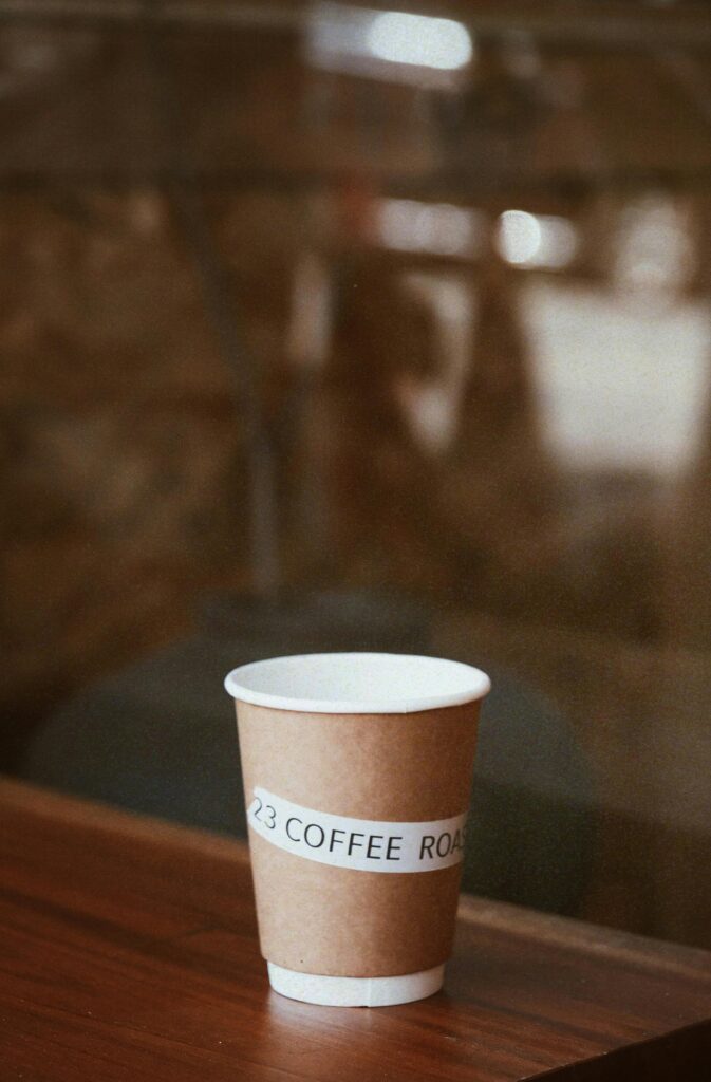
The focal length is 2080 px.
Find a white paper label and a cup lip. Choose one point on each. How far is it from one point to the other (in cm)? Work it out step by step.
White paper label: pixel (357, 837), depth ~ 68.5 cm
Cup lip: pixel (371, 702), depth ~ 71.3 cm
Offset across the image ~ 4.3 cm
Depth offset = 71.3 - 68.5 = 2.8 cm
Total distance = sqrt(offset across the image**2 + depth offset**2) = sqrt(4.3**2 + 2.8**2) = 5.1 cm
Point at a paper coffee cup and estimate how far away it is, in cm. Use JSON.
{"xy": [358, 819], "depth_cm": 68.4}
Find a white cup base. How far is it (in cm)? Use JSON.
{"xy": [355, 988], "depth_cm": 69.0}
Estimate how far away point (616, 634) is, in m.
0.861
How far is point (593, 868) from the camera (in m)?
0.836
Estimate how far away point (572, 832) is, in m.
0.839
